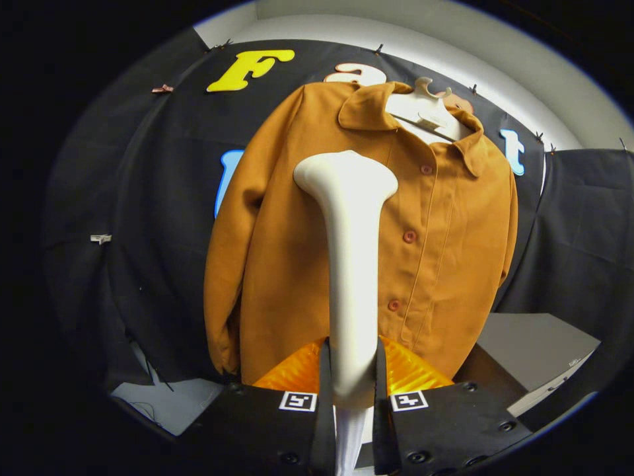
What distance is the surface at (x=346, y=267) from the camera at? Depth: 0.122 m.
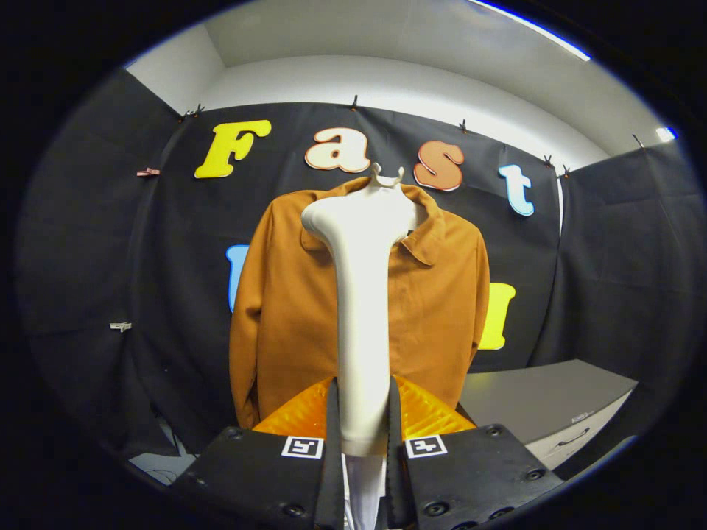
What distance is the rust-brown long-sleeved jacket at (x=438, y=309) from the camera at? Depth: 0.371 m.
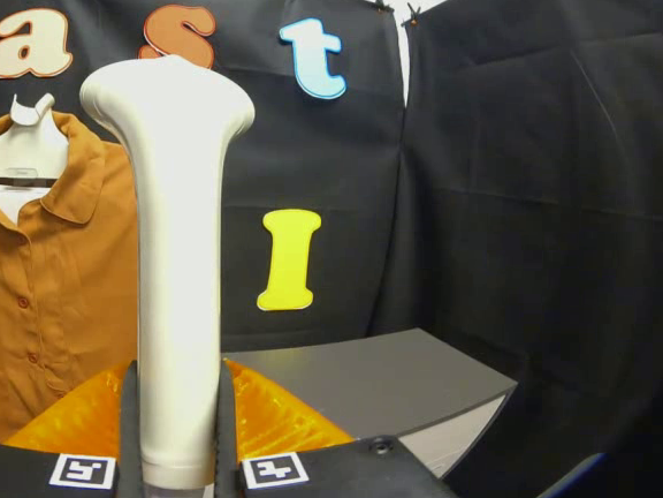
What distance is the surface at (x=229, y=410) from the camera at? Depth: 0.105 m.
